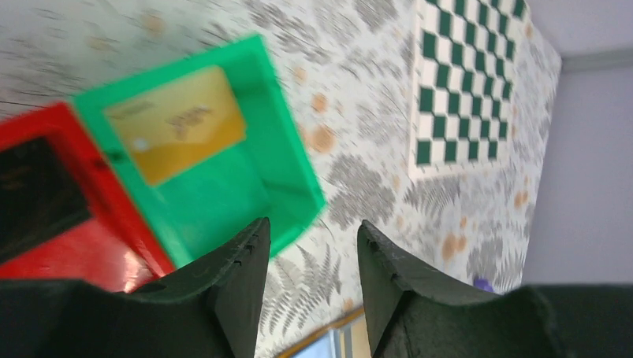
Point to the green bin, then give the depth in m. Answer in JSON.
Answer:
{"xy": [226, 194], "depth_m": 0.303}

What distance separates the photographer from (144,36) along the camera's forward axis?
0.826 ft

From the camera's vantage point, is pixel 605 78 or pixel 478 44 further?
pixel 605 78

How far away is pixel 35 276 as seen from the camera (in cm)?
21.9

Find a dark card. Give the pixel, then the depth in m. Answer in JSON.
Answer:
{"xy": [21, 197], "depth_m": 0.201}

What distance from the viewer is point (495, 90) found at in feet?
1.993

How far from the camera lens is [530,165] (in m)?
0.752

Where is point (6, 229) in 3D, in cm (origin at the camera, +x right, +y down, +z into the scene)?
(-18.4, 3.0, 19.9)

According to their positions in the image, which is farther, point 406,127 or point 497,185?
point 497,185

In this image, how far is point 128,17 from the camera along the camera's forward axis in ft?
0.801

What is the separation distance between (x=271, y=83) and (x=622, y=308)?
226mm

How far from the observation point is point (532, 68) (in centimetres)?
70.1

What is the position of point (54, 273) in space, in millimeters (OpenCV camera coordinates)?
(-176, 64, 225)

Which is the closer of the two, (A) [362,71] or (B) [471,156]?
(A) [362,71]

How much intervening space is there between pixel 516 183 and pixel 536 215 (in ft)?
0.542

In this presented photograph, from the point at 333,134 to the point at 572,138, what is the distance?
0.712 m

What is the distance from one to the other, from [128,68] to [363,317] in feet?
1.225

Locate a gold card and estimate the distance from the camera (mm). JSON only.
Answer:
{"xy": [174, 123], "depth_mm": 241}

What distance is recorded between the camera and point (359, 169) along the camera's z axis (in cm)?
41.1

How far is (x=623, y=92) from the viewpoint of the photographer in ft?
2.400
